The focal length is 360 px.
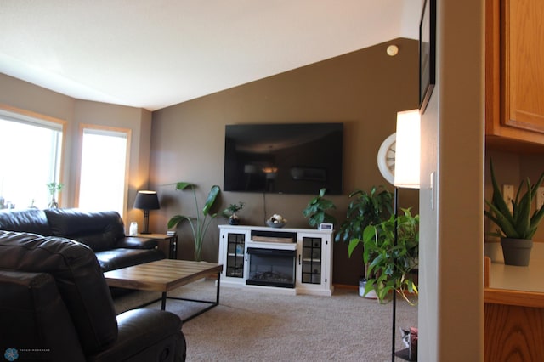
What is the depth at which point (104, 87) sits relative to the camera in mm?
4430

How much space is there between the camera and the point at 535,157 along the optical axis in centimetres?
148

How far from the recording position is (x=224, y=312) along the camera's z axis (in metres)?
3.36

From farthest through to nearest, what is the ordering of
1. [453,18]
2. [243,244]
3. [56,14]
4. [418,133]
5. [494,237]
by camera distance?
[243,244] > [56,14] > [418,133] > [494,237] > [453,18]

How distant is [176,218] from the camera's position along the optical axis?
502cm

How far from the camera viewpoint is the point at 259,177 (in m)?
4.82

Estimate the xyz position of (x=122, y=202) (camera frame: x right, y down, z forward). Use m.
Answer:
(-2.12, 0.31, 5.10)

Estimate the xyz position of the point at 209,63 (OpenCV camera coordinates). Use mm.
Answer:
(-742, -1398, 4250)

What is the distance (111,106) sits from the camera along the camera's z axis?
16.6ft

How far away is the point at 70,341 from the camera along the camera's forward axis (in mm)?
1088

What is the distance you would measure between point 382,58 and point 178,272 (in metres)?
3.56

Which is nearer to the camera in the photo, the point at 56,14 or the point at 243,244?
the point at 56,14

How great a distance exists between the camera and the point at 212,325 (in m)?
2.98

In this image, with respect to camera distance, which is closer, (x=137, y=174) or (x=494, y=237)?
(x=494, y=237)

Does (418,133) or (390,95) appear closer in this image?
(418,133)

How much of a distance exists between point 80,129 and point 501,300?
5139mm

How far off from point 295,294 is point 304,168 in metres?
1.58

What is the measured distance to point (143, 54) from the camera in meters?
3.79

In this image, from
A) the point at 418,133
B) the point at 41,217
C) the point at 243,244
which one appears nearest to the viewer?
the point at 418,133

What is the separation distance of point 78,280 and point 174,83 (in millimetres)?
3900

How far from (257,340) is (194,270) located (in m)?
0.92

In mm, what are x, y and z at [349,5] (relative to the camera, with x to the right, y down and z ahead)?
(763, -1721, 3510)

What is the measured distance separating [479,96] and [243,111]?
4324mm
